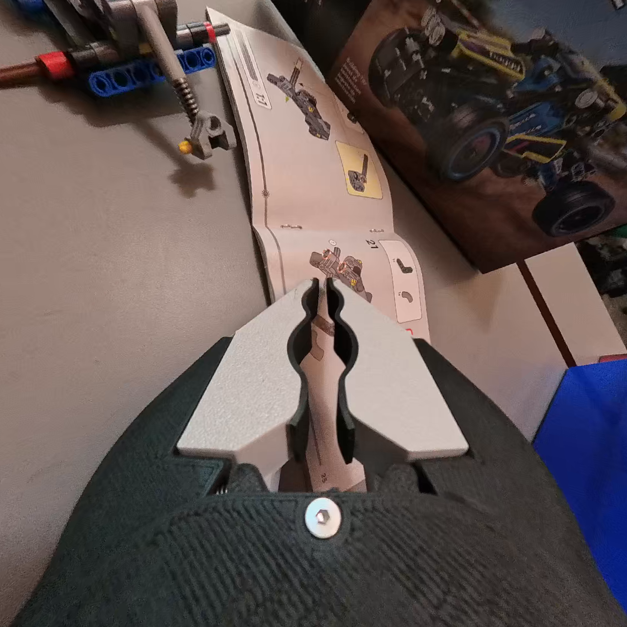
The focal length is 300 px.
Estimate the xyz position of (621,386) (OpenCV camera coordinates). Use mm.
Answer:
(239, 56, 228)

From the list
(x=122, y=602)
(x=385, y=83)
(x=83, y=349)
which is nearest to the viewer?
(x=122, y=602)

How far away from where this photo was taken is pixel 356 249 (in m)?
0.174

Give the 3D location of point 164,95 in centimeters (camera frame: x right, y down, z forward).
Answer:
(-7.2, -10.6, 14.6)

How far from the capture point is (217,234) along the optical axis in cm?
14.4

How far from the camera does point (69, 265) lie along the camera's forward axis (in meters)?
0.113

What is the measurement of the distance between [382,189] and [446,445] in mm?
179

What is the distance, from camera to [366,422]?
0.069 m

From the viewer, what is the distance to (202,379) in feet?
0.265

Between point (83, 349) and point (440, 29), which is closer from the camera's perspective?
point (83, 349)

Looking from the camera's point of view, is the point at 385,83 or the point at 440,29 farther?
the point at 385,83

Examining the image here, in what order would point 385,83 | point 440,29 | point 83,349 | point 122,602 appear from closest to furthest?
point 122,602 < point 83,349 < point 440,29 < point 385,83

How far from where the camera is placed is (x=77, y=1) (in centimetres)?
11.5

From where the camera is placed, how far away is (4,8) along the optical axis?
121 millimetres

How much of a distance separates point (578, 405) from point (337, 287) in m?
0.249

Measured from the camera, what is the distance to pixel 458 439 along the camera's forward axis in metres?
0.066

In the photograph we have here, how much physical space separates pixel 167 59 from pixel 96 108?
40 mm

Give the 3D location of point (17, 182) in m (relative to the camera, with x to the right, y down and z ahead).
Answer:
(-0.105, -0.047, 0.111)

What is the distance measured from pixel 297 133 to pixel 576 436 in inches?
10.93

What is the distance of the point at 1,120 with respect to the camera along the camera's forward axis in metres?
0.112

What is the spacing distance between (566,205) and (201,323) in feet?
0.728

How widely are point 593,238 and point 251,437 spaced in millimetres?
2581
